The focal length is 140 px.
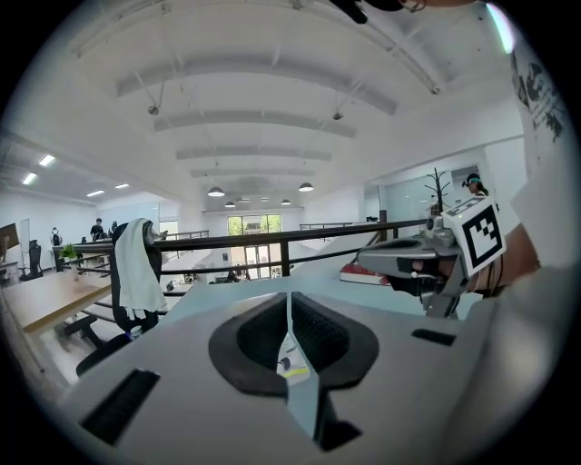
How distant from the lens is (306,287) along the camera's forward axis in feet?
2.163

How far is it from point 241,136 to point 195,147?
1.592 m

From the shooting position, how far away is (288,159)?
4799 mm

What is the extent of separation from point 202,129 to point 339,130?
3855 mm

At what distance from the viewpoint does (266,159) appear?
15.308 feet

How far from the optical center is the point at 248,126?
3101mm

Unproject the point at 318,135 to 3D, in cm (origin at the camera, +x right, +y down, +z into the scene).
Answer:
(90.3, -286.7, 370.6)

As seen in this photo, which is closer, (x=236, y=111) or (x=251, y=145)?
(x=236, y=111)

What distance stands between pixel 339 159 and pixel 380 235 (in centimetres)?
317.2

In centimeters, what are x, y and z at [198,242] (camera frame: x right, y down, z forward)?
(-62.2, 9.5, 83.5)

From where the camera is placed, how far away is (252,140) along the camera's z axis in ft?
12.315

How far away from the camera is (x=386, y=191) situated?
4605 millimetres

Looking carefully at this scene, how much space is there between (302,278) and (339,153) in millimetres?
5264

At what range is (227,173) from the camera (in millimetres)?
4876

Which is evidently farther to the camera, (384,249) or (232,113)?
(232,113)

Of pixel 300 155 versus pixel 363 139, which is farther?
pixel 300 155

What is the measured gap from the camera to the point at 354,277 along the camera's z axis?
0.647 metres

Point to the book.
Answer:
[289,365]
